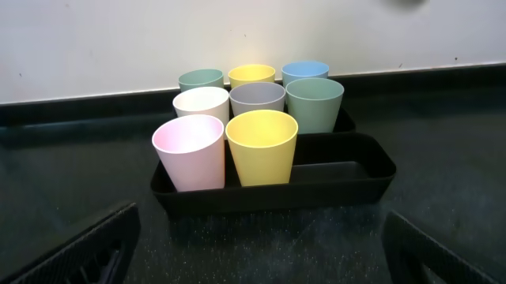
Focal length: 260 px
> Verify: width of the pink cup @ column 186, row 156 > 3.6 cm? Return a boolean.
true
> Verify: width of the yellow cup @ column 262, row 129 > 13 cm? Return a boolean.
false
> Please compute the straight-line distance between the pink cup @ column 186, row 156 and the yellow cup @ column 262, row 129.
Estimated: 9.6 cm.
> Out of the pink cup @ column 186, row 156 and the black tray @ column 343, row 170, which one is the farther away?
The black tray sits farther back.
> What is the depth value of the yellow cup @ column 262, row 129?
29.6 cm from the camera.
